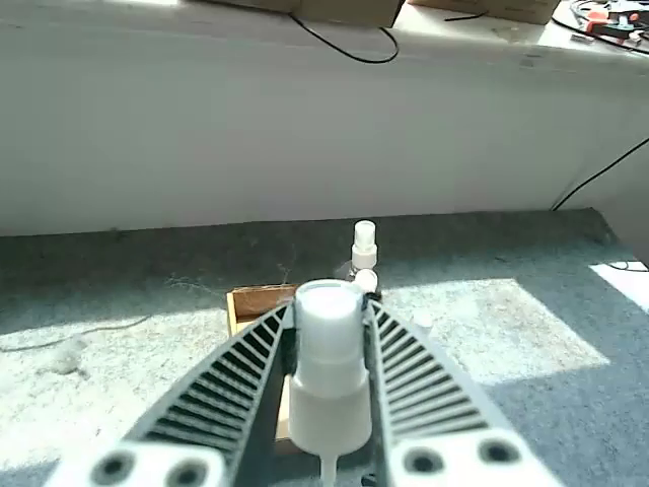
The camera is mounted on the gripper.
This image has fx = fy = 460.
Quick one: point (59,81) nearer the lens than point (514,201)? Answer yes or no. Yes.
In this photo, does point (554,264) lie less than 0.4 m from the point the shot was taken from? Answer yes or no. No.
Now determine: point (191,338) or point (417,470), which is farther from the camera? Point (191,338).
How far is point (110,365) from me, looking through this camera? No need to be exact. Around 0.42 m.
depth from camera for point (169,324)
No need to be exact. Around 0.47 m.
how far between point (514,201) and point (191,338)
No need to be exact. Around 0.52 m.
